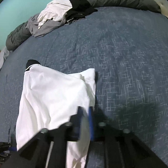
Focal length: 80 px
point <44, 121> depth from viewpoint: 13.7 centimetres
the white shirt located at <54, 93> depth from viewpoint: 15.6 centimetres
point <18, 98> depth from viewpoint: 22.8 centimetres
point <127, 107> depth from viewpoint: 12.0 centimetres
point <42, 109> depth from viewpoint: 14.7 centimetres
